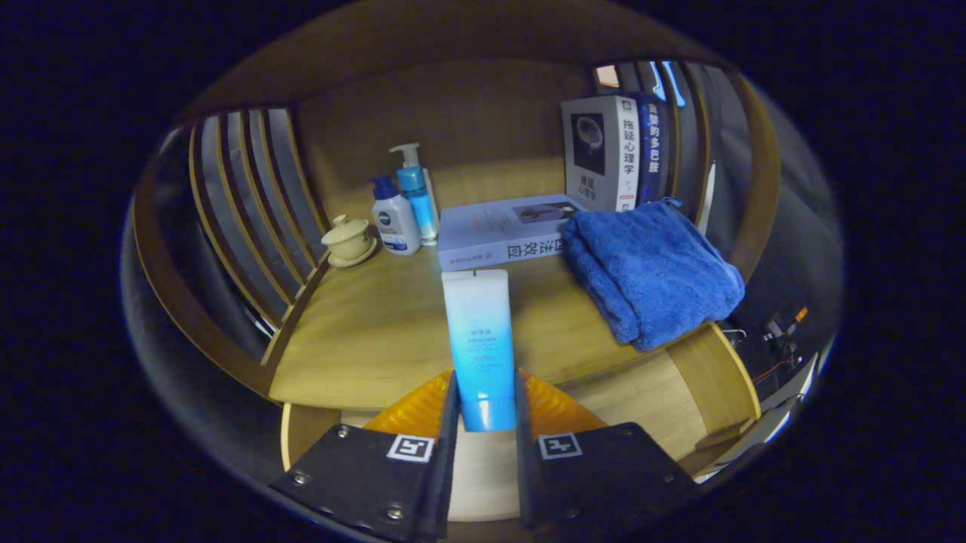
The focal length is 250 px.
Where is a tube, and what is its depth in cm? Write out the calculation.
Pixel: (474, 289)
Opposite edges: (452, 353), (512, 348)
Size in pixels = √((512 - 452)² + (353 - 348)²) = 60 px
True size ≈ 3.3 cm
Depth = focal length × true size / size in pixels = 250 × 3.3 / 60 = 13.8 cm
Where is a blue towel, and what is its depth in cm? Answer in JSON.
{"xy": [662, 283], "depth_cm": 16.8}
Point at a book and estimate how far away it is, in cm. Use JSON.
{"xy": [504, 231], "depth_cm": 31.5}
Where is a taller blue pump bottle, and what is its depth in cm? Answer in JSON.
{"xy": [417, 193], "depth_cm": 31.6}
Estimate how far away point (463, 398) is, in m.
0.124
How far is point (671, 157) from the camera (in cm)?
21.0
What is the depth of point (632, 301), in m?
0.172
